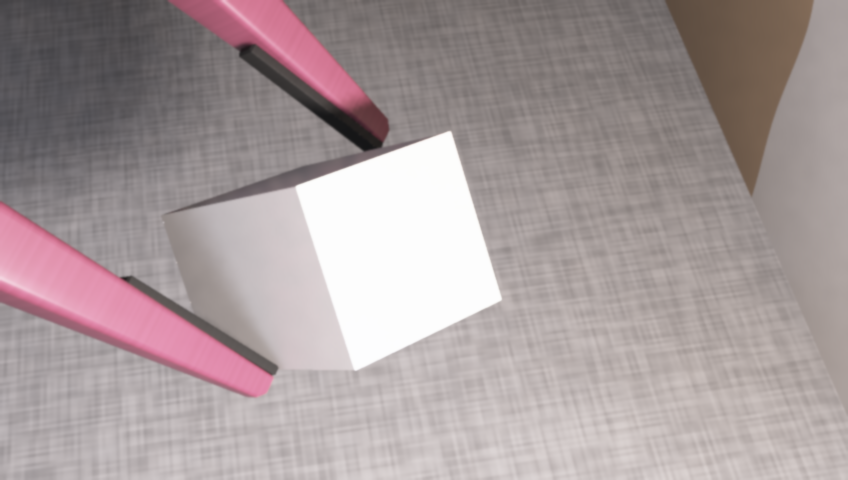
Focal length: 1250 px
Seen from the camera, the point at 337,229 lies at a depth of 24 centimeters.
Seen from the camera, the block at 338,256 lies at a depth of 24 centimeters.
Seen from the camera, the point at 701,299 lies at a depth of 54 centimeters.
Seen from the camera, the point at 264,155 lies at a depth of 59 centimeters.
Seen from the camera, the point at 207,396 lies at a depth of 51 centimeters.
